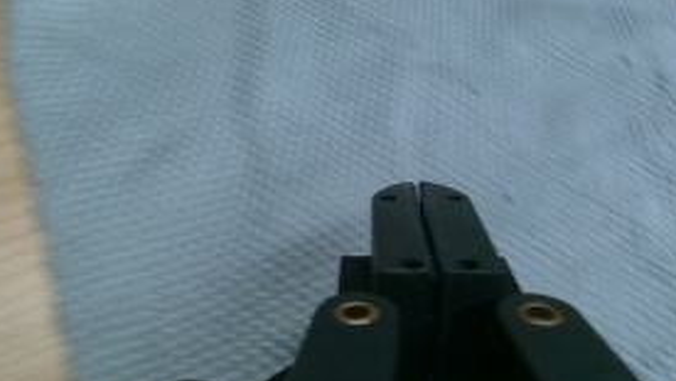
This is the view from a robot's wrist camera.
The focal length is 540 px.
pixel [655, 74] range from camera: 178 mm.
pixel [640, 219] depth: 149 mm.
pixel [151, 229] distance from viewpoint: 134 mm.
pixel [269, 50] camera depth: 164 mm.
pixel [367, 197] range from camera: 145 mm.
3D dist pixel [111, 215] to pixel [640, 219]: 144 mm.
